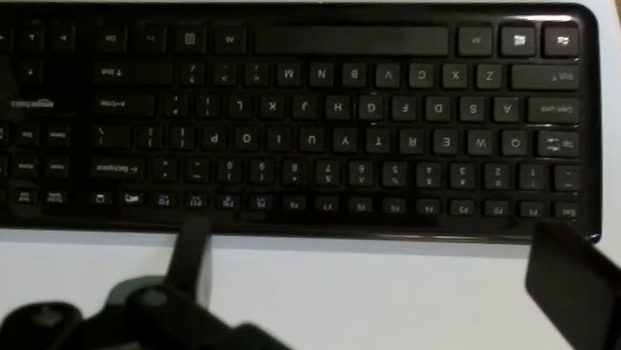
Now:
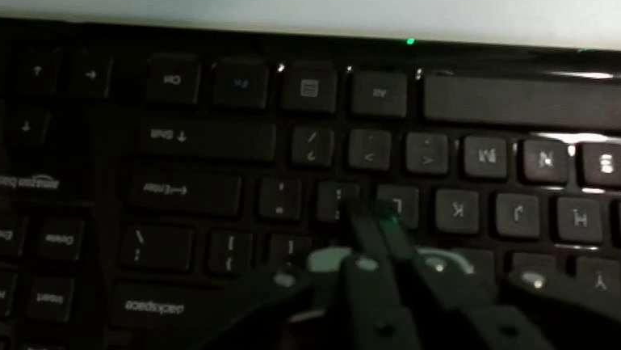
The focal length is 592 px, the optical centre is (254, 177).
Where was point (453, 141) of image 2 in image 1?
[271, 65]
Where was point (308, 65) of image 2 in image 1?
[189, 24]
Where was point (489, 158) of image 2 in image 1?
[290, 74]
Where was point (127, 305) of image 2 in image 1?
[98, 167]
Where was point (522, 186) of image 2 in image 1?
[308, 90]
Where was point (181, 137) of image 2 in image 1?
[118, 72]
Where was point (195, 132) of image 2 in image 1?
[126, 69]
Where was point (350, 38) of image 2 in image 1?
[214, 4]
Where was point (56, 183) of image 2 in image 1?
[52, 104]
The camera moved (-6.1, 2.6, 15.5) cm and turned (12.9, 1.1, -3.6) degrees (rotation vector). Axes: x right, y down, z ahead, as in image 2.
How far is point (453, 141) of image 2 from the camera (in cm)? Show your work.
In image 1: (271, 65)
Lens distortion: small
With the camera's turn undone = (271, 65) rotated by (-12.9, -1.1, 3.6) degrees = (262, 200)
Disparity in x = 262 − 453 = -191 px
Pixels from centre = 262 − 254 = 8 px
Depth = (focal length × move right − pixels from centre × move ahead) / disparity = (592 × (-6.1) − 8 × 15.5) / (-191) = (-3611.2 − 124) / (-191) = -3735.2 / (-191) = 19.6 cm
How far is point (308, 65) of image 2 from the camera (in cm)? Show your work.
In image 1: (189, 24)
Lens distortion: small
With the camera's turn undone = (189, 24) rotated by (-12.9, -1.1, 3.6) degrees = (185, 156)
Disparity in x = 185 − 308 = -123 px
Pixels from centre = 185 − 254 = -69 px
Depth = (focal length × move right − pixels from centre × move ahead) / disparity = (592 × (-6.1) − (-69) × 15.5) / (-123) = (-3611.2 − (-1069.5)) / (-123) = -2541.7 / (-123) = 20.7 cm
